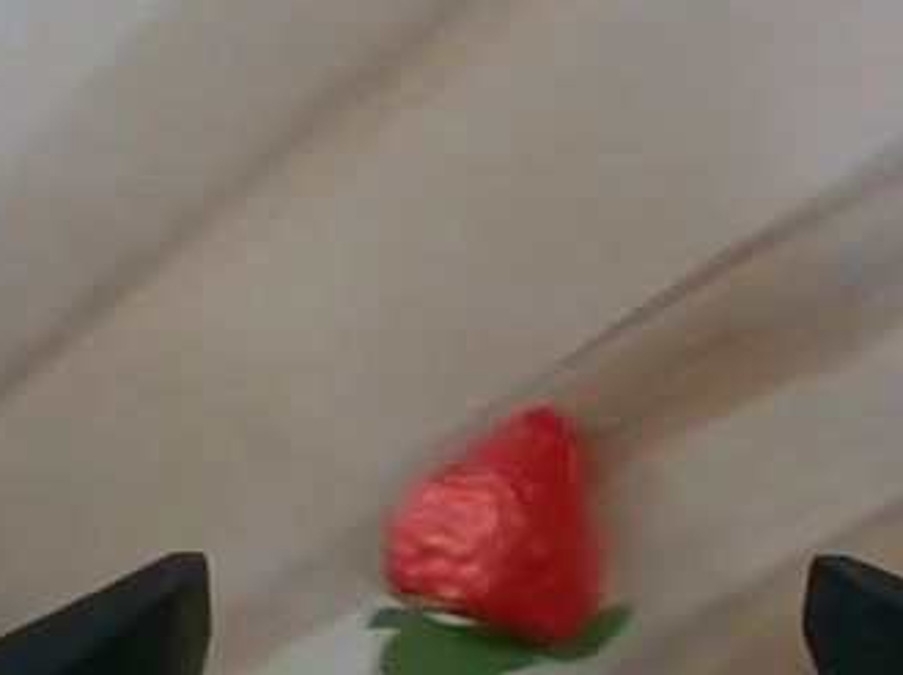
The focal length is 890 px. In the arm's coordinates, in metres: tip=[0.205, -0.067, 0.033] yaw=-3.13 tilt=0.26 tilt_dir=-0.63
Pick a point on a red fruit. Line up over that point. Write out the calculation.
Red fruit: at (492, 550)
Spot straight below the gripper: (530, 542)
Offset right in the picture ≈ -0.005 m
Offset up in the picture ≈ -0.002 m
Picture right, in the arm's axes = (cos(yaw), sin(yaw)) = (cos(-3.13), sin(-3.13)) = (-1.000, -0.012)
Picture up, in the arm's axes = (-sin(yaw), cos(yaw)) = (0.012, -1.000)
Move = offset right × picture right + offset up × picture up = -0.005 × (-1.000, -0.012) + (-0.002) × (0.012, -1.000) = (0.005, 0.002) m
Target = tip + move = (0.205, -0.067) + (0.005, 0.002) = (0.210, -0.065) m
Length of the move = √(0.005² + 0.002²) = 0.005 m
Lined up before moving (within 0.02 m)? 0.005 < 0.02, so yes
